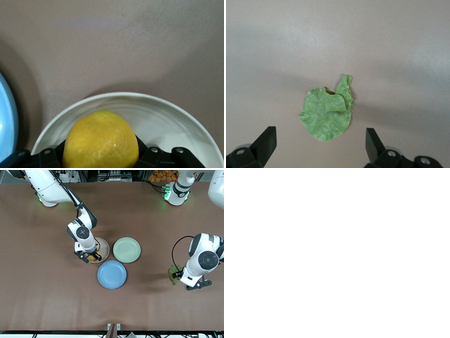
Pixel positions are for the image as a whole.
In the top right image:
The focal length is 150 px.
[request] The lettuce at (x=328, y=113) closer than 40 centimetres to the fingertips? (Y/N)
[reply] Y
